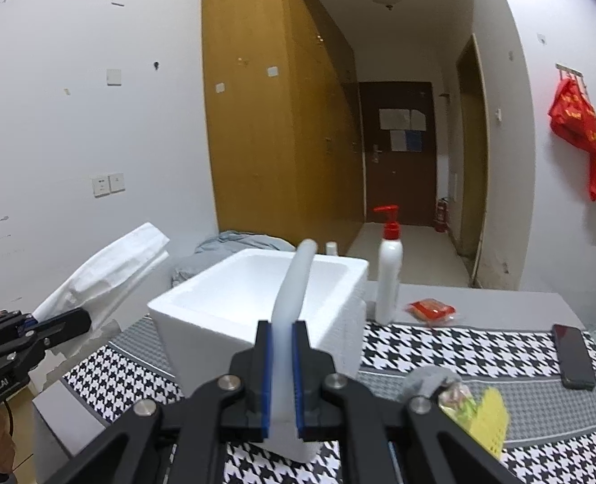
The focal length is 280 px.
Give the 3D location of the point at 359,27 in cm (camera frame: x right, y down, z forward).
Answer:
(77.9, -257.3, 249.9)

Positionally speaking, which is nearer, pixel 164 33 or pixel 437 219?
pixel 164 33

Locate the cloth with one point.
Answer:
(109, 275)

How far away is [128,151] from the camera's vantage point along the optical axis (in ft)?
3.589

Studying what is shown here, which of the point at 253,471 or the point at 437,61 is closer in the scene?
the point at 253,471

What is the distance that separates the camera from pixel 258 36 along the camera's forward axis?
1292mm

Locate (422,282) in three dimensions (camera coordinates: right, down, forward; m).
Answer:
(1.057, 0.334, 2.156)

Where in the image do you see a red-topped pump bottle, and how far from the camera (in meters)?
[388,275], 0.422 meters

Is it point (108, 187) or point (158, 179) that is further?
point (158, 179)

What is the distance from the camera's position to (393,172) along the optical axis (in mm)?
3673

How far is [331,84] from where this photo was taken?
213.2cm

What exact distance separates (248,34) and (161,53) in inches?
20.91

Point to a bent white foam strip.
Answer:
(294, 284)

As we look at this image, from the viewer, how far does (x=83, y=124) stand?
835 mm

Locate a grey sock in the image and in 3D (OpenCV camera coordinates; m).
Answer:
[429, 381], at (0.148, 0.150, 0.252)

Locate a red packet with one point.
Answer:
[430, 311]

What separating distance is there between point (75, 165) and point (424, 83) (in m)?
3.959

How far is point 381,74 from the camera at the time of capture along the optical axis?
3.254 m

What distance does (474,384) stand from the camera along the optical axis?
11.23 inches

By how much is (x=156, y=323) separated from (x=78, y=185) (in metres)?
1.052

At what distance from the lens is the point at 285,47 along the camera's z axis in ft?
4.178

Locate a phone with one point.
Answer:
[573, 355]

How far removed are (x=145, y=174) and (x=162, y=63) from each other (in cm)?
67.3
